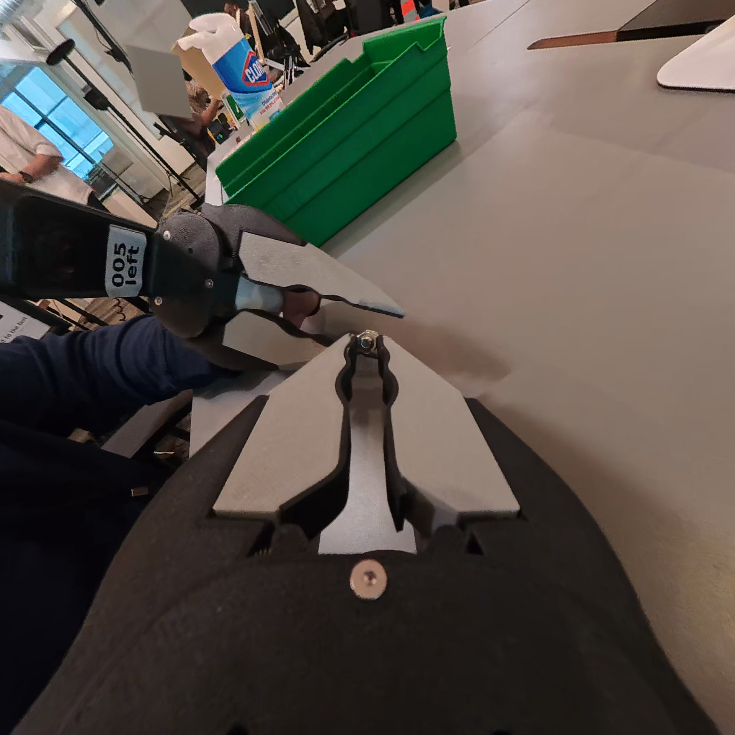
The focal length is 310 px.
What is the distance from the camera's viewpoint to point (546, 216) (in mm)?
238

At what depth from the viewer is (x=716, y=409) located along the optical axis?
0.435 feet

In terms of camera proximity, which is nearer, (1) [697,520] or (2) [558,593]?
(2) [558,593]

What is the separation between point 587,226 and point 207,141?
3213mm

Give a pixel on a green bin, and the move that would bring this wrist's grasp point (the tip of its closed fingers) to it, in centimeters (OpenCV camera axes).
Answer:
(357,139), offset (-1.0, -22.4, 17.1)

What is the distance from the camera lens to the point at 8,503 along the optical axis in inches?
10.02

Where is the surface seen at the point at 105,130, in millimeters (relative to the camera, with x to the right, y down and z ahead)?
(-4181, -3784, 4921)

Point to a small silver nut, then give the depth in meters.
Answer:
(368, 341), 0.137 meters

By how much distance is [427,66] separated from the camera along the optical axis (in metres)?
0.30

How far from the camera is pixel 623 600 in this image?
51 millimetres

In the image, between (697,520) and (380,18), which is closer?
(697,520)

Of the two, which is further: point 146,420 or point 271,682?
point 146,420

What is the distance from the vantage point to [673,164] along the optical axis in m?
0.21

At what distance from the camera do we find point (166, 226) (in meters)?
0.19

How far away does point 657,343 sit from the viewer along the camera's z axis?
0.513ft

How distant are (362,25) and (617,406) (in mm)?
2606

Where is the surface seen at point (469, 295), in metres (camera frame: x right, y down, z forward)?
(0.076, -0.054, 0.232)

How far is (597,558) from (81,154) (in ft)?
24.19

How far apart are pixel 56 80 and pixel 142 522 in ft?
24.45
